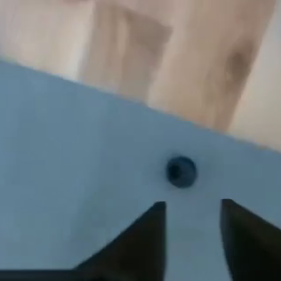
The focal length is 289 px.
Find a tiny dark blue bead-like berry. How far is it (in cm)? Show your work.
Pixel: (181, 171)
Opposite edges: (181, 156), (181, 188)
Apparent span = 188 - 156 = 32 px
True span: about 1.6 cm
Distance = focal length * true span / apparent span = 289 * 1.6 / 32 = 14.5 cm
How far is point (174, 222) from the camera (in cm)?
14.7
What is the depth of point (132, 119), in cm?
14.5
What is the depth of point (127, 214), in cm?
14.7
